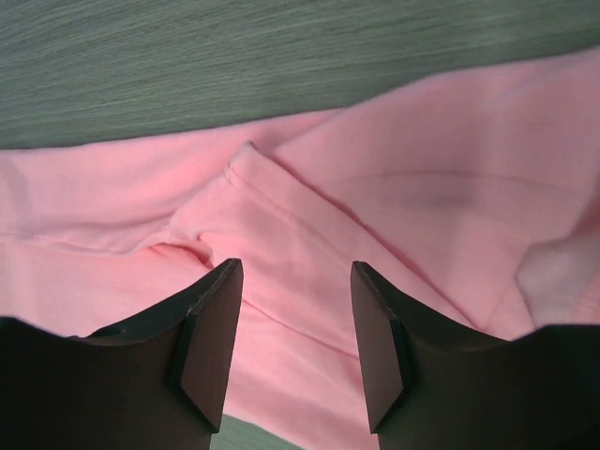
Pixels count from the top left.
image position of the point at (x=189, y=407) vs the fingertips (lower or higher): lower
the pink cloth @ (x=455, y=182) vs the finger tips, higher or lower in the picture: higher
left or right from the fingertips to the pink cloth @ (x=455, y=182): right
